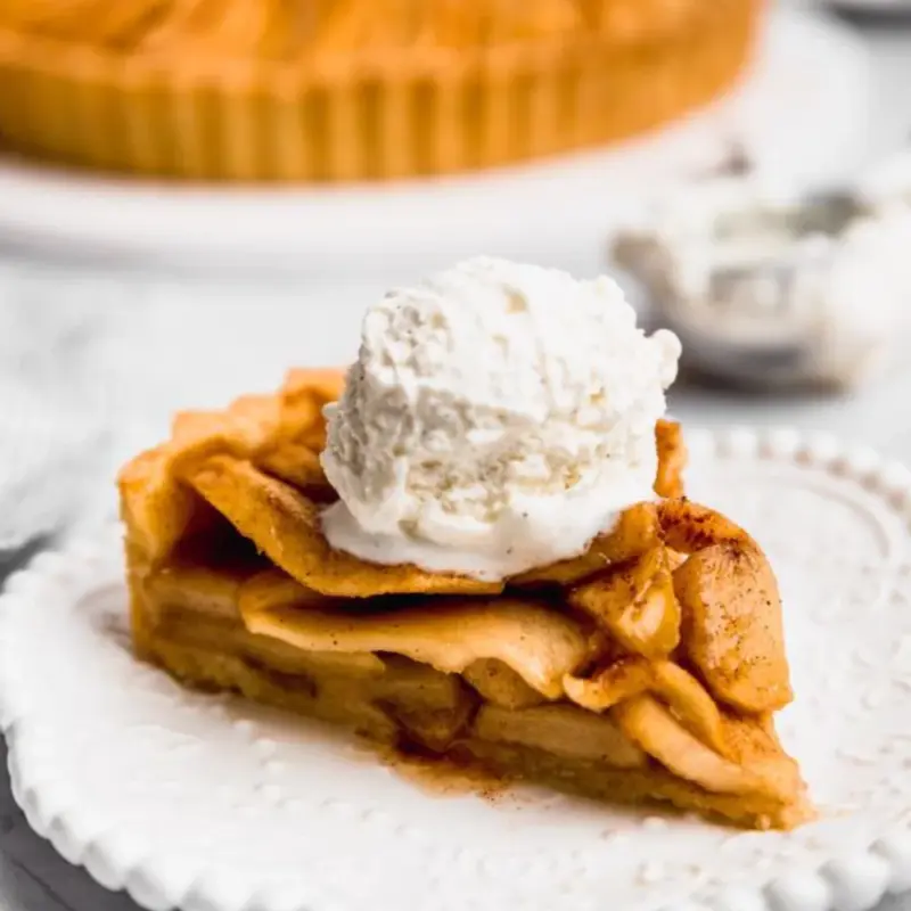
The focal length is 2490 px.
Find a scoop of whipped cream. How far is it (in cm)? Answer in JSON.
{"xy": [493, 421], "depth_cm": 38.3}
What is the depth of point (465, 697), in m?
0.397
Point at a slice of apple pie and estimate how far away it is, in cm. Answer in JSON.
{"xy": [467, 645], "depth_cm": 38.3}
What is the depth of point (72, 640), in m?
0.414
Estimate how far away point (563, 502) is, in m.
0.387
